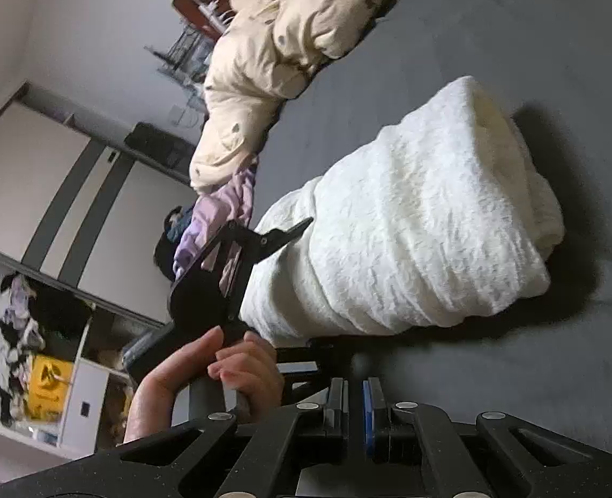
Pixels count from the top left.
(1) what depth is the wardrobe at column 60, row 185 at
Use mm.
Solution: About 2076 mm
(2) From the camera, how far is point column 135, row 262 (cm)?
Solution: About 218.1 cm
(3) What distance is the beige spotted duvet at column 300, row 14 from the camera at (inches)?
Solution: About 27.8 in
